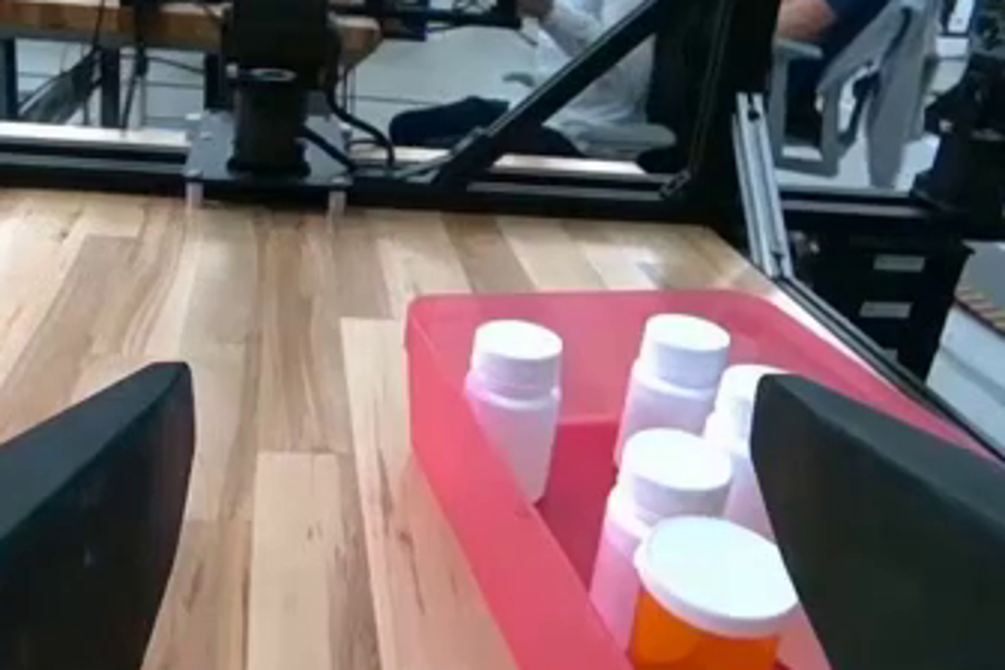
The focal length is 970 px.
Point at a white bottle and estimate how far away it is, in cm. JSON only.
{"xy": [509, 390], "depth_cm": 38.7}
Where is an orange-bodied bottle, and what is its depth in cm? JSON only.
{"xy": [716, 587], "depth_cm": 27.5}
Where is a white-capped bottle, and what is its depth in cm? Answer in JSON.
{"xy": [683, 345], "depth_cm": 39.4}
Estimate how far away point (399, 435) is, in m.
0.461
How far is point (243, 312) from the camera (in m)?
0.570
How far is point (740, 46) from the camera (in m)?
0.756
